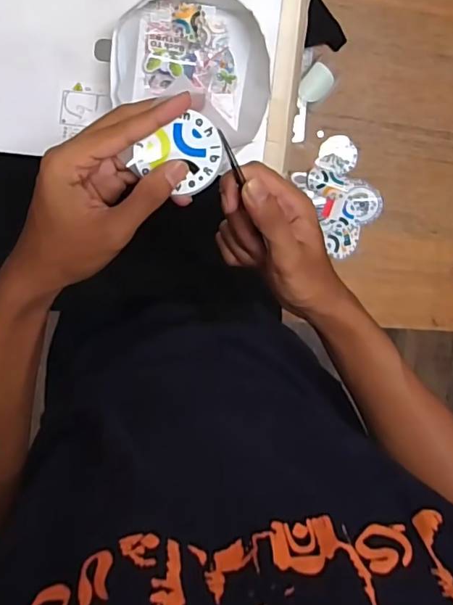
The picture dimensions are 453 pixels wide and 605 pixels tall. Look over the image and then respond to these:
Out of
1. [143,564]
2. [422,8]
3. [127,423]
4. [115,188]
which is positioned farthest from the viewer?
[422,8]

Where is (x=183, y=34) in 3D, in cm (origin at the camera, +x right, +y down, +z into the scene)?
(-4.6, -28.5, 49.1)

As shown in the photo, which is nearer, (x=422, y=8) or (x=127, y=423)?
(x=127, y=423)

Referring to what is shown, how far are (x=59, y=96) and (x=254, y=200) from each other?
29.5 cm

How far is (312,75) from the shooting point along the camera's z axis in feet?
2.221

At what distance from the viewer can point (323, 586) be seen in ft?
0.970

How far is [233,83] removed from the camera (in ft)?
1.703

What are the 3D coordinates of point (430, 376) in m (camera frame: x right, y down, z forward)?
(0.626, 0.197, 1.683)

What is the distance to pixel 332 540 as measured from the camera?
315mm

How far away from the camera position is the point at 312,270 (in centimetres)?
37.8

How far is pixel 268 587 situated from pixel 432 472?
19.8cm

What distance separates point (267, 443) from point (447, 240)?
0.520 metres

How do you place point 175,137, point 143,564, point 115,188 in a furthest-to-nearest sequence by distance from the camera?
point 115,188, point 175,137, point 143,564

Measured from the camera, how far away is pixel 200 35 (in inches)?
19.47

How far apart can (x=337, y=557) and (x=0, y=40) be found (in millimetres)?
532

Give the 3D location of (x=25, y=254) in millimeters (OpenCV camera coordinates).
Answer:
(-131, -35, 336)

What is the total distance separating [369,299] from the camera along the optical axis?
77.9 centimetres

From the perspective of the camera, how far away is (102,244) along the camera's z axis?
0.331 metres

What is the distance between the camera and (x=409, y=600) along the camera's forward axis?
294 mm

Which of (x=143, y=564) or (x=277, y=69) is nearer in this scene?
(x=143, y=564)

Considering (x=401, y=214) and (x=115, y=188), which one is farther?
(x=401, y=214)

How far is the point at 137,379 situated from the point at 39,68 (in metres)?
0.333

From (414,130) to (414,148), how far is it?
0.026m
